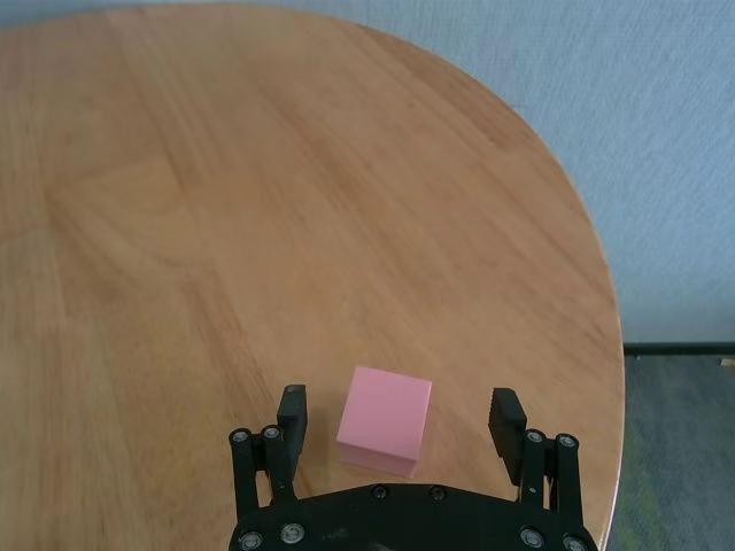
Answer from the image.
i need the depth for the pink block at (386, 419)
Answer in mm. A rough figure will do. 165 millimeters
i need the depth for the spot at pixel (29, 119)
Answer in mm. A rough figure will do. 325 millimeters
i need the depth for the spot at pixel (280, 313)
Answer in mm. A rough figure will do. 227 millimeters
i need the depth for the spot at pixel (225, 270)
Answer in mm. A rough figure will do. 243 millimeters
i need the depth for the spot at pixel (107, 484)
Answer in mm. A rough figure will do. 181 millimeters
